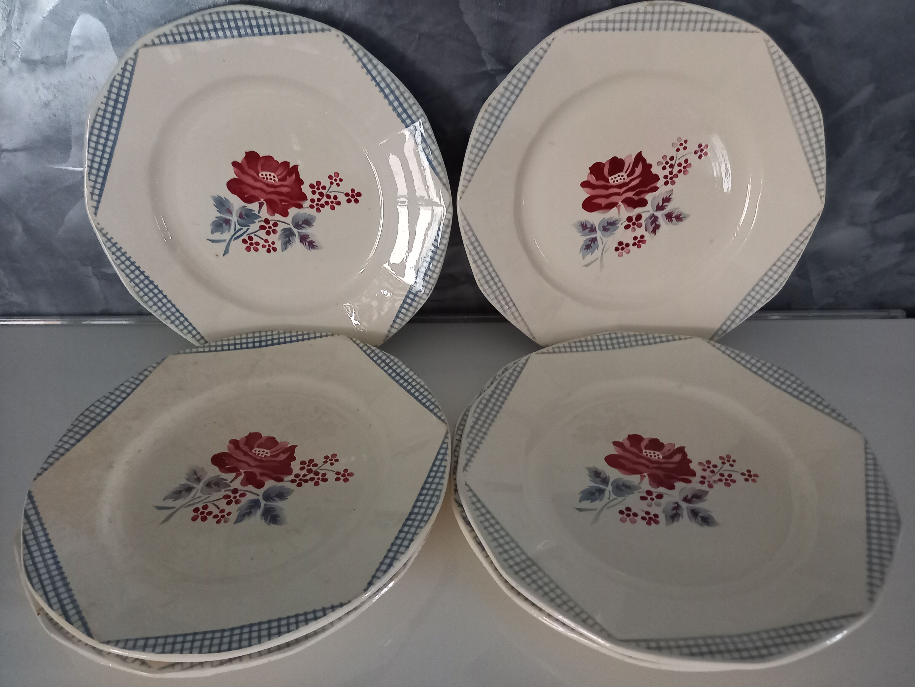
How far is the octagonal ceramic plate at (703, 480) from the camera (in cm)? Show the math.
Opposite edges: (456, 508), (897, 508)
Actual size ≈ 25.7 cm
Size in the image = 897 - 456 = 441 px
Focal length ≈ 660 px
Distance = focal length × actual size / size in the image = 660 × 25.7 / 441 = 38.5 cm
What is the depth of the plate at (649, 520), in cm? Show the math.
Opposite edges: (457, 505), (896, 505)
Actual size ≈ 25.6 cm
Size in the image = 896 - 457 = 439 px
Distance = focal length × actual size / size in the image = 660 × 25.6 / 439 = 38.5 cm
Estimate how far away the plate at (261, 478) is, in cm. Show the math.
Opposite edges: (26, 496), (442, 496)
Actual size ≈ 24.4 cm
Size in the image = 442 - 26 = 416 px
Distance = focal length × actual size / size in the image = 660 × 24.4 / 416 = 38.7 cm
